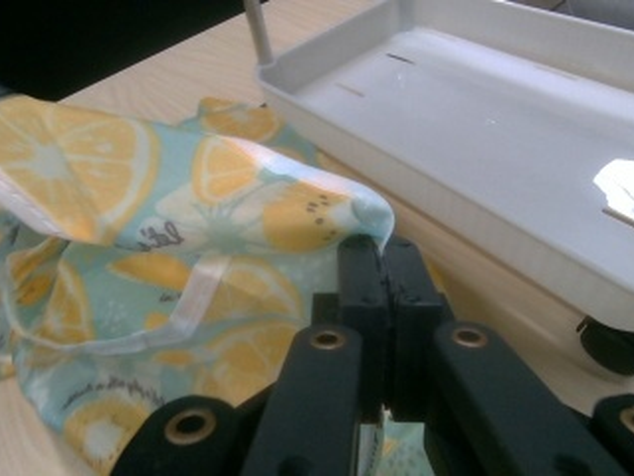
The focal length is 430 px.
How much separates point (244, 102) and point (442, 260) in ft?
0.916

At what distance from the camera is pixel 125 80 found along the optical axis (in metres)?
0.528

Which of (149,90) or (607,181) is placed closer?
(607,181)

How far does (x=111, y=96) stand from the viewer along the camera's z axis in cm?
50.7

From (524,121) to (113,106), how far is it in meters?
0.424

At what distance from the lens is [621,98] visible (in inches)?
11.98

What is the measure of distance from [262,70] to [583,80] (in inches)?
9.79

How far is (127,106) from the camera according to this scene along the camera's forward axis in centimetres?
48.5

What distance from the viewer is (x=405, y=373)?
0.257ft

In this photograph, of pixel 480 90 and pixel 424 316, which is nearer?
pixel 424 316

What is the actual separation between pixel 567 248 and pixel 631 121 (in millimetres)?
169

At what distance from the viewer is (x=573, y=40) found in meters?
0.320

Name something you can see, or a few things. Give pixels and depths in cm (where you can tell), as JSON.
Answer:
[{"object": "bag", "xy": [113, 217]}, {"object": "black caster", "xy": [617, 348], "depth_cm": 20.4}]

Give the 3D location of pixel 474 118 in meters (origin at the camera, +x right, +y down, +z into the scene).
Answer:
(0.118, -0.090, 0.318)

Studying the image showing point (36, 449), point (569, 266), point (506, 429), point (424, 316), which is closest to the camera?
point (506, 429)

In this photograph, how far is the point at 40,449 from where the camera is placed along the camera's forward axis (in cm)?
24.6

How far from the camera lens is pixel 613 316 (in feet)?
0.620

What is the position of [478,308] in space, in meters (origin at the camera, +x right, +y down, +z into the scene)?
(0.098, 0.043, 0.258)
